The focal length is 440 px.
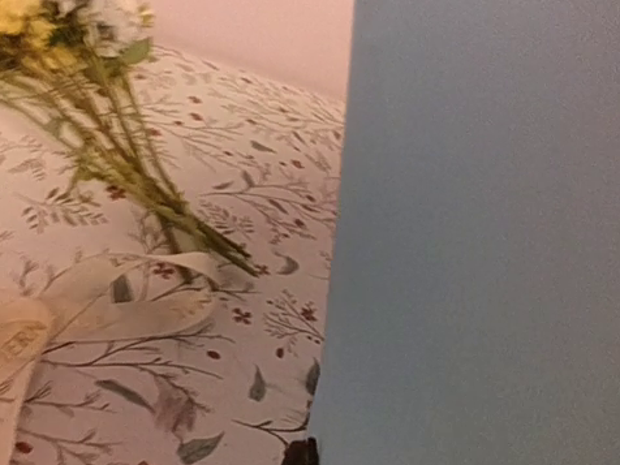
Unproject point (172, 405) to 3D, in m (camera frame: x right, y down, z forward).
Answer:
(-0.075, 0.095, 0.223)

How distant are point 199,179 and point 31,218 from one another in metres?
0.161

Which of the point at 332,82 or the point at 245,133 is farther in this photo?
the point at 332,82

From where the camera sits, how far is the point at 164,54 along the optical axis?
542 mm

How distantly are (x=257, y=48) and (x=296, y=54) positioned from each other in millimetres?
70

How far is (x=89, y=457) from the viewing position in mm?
177

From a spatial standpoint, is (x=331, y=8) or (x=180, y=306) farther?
(x=331, y=8)

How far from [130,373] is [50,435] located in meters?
0.060

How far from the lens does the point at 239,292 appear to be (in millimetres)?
314

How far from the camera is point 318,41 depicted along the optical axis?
68.3cm

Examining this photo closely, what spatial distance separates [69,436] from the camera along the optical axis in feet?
0.586

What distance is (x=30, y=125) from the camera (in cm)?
31.3

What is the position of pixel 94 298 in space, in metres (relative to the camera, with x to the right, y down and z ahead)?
(-0.129, 0.040, 0.243)

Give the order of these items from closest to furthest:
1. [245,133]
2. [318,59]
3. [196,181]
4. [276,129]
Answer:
[196,181]
[245,133]
[276,129]
[318,59]

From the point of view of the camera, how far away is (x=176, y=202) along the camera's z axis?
1.095 feet

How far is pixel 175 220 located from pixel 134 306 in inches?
3.28

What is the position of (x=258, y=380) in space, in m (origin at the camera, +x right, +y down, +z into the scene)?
(-0.032, 0.093, 0.266)

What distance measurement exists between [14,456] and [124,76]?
1.308 ft

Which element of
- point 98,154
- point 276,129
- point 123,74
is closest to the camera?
point 98,154

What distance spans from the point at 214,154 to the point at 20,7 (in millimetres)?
257

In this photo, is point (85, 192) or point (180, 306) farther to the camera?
point (85, 192)

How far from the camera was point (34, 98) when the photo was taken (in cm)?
33.8

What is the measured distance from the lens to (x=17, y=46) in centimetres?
34.5
